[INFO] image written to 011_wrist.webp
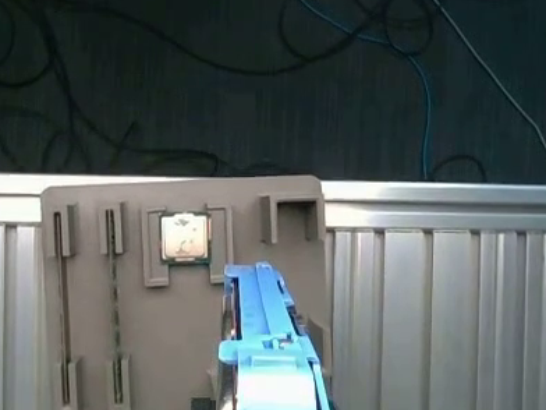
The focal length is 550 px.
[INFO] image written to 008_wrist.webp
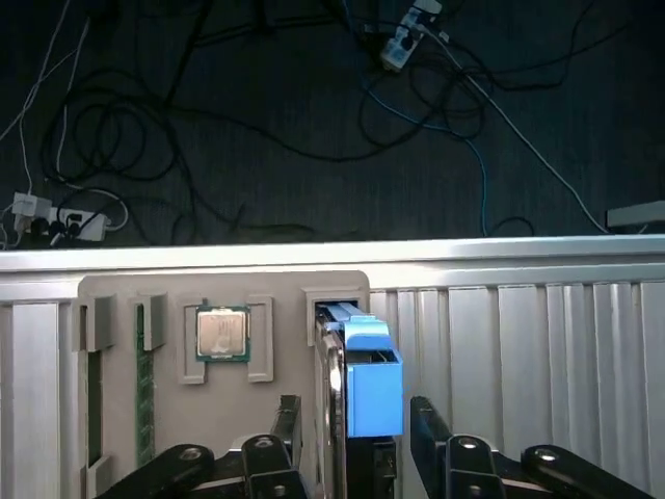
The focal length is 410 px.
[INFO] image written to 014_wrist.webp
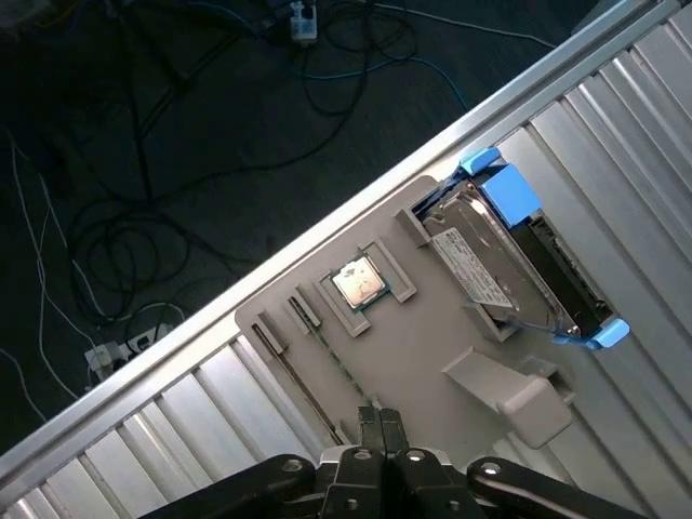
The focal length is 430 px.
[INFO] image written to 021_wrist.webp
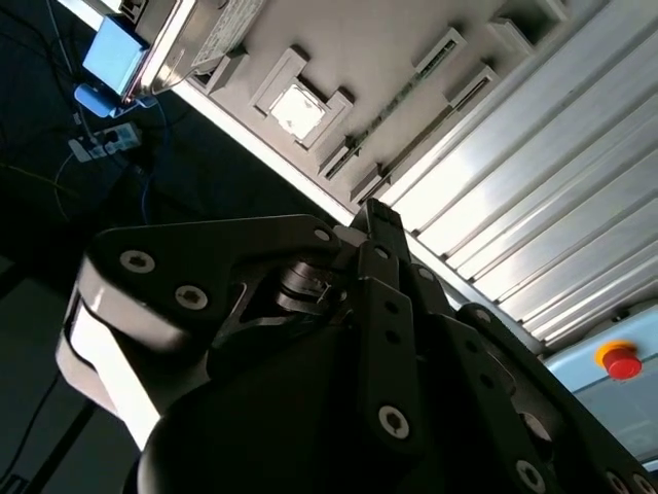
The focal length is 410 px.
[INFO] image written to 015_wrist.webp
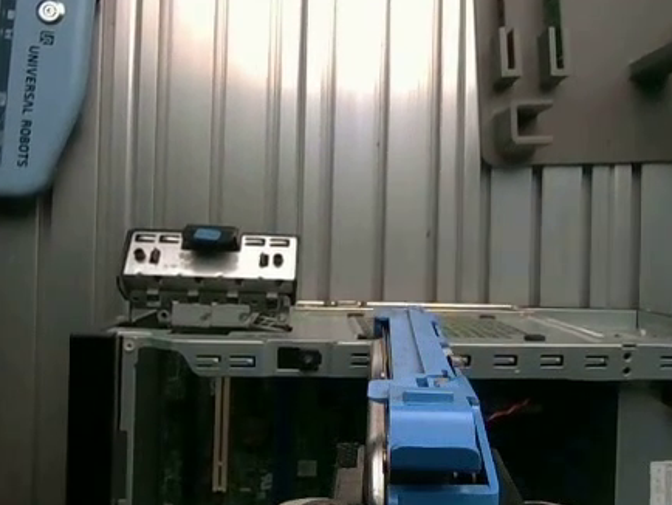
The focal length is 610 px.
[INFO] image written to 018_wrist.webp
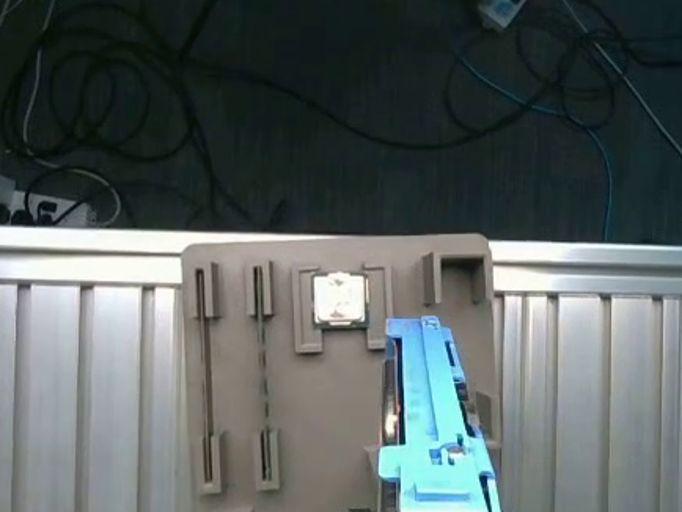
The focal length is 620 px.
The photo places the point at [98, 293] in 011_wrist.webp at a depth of 0.388 m.
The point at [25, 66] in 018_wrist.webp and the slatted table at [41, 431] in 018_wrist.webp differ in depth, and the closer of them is the slatted table at [41, 431] in 018_wrist.webp.
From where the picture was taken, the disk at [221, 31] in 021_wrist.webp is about 0.233 m away.
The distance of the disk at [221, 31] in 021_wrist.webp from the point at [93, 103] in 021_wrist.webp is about 0.089 m.
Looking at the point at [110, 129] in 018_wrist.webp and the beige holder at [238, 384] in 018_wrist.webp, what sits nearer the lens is the beige holder at [238, 384] in 018_wrist.webp.
